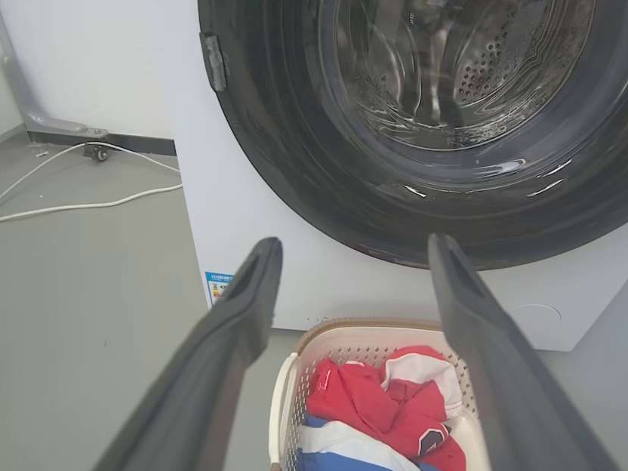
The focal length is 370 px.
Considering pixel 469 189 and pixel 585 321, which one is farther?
pixel 585 321

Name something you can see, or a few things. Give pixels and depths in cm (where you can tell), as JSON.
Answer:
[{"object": "door", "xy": [314, 186], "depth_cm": 40.6}, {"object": "white cable", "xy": [43, 210]}]

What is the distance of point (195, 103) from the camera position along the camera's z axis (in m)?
0.393

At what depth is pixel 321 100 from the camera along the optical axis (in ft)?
1.254

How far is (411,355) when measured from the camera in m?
0.489

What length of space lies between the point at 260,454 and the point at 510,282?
1.354 feet

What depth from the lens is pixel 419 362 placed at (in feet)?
1.594

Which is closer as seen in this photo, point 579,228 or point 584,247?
point 579,228

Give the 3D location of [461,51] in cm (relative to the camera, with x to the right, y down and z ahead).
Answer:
(15.5, -19.6, 36.4)

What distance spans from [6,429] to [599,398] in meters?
0.888

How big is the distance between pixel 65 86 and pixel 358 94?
99.4 centimetres

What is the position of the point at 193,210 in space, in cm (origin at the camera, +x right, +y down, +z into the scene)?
(-14.9, -3.2, 48.8)

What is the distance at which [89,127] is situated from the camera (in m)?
1.128

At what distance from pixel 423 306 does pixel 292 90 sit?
0.365m

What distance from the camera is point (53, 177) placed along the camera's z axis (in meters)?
1.041

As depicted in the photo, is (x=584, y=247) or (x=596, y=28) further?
(x=584, y=247)

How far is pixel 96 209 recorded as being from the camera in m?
0.938

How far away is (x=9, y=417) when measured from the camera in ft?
1.840
